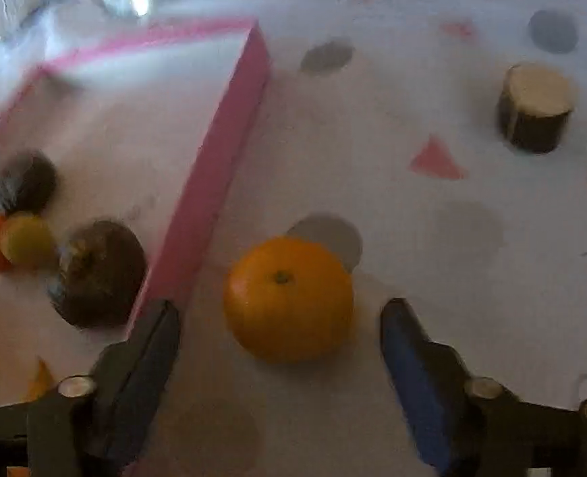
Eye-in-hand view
Quick one: how much further out is the pink tray at <220, 156> than the spot at <118, 421>? (Unit: cm)
Around 10.0 cm, I think.

Quick one: how much further out is the spot at <26, 94> than the spot at <383, 83>? (Unit: cm)
Around 5.0 cm, I think.

Quick one: how much further out is the spot at <459, 59> than the spot at <197, 444>? (Unit: cm)
Around 6.4 cm, I think.

Quick one: how much further out is the spot at <550, 31> than the spot at <360, 310>? (Unit: cm)
Around 3.8 cm, I think.

How far apart are the pink tray at <220, 156> and the spot at <360, 310> in real space, point to point? (Unit: cm)
8.4 cm or so.

